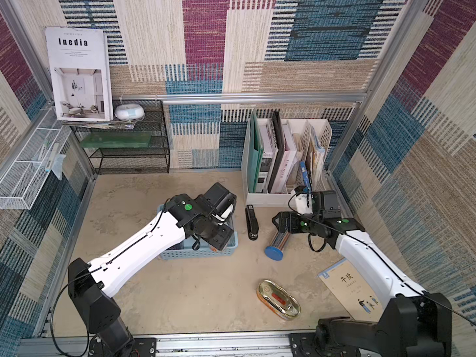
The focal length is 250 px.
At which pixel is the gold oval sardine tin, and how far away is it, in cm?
(282, 304), 80.4 cm
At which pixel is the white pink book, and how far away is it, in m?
(285, 158), 0.880 m
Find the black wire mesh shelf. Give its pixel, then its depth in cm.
(154, 158), 121.4 cm
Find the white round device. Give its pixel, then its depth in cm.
(126, 111), 88.1 cm
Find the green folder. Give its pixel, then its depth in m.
(255, 148), 0.864 m
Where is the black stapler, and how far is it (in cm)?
(250, 216), 103.2 cm
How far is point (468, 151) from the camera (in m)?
0.62
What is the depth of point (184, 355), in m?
0.75
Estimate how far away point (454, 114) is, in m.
0.65
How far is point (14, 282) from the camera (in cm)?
75.8
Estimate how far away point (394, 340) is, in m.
0.42
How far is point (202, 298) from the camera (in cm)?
85.3
